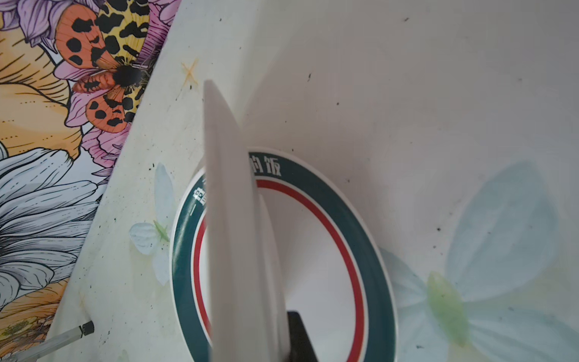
**Range to the spot at pixel (104,70)? Give it in m.**
0.250 m

**the depth at the spot at pixel (364,273)? Give it in m.**
0.133 m

**Find the distance between the spot at pixel (23,166) and the camera. Give it in m.**
0.259 m

**Say how far the spot at pixel (184,199) is from the spot at pixel (320,239). Give it in m.**
0.114 m

**What depth does the camera see the spot at pixel (574,269) at? Give it in m.**
0.108 m

**Tell me how far into the scene the spot at pixel (320,239) sits, measured from the camera. Give it in m.**
0.154 m

**Give me the depth of the spot at pixel (77,61). Give it in m.**
0.229 m

**Give me the range from the camera to the spot at pixel (184,199). Give it in m.**
0.200 m

